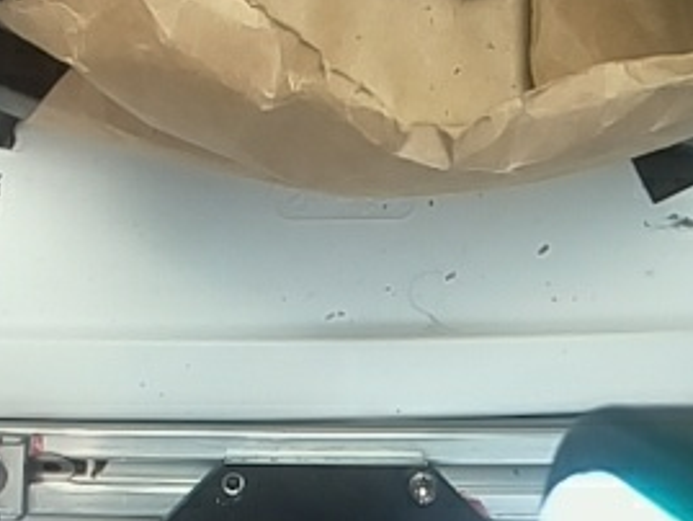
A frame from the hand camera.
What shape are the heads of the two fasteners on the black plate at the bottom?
Round
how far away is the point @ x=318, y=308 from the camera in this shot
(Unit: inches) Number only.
11.3
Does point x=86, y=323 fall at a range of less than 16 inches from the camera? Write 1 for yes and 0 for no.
1
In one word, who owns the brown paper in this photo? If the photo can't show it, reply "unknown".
Unknown
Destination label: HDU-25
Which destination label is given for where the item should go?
HDU-25
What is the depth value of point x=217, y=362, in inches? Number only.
11.1
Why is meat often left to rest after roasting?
Resting helps the meat hold on to its juices when it is cut.
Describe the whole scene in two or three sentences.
Crumpled brown paper fills the top of the view, next to a pale, smooth surface dotted with small dark specks. Along the bottom runs a silvery metal rail with a black plate in front of it, and a dark rounded object with a bright, teal-tinged area sits in the lower right corner.
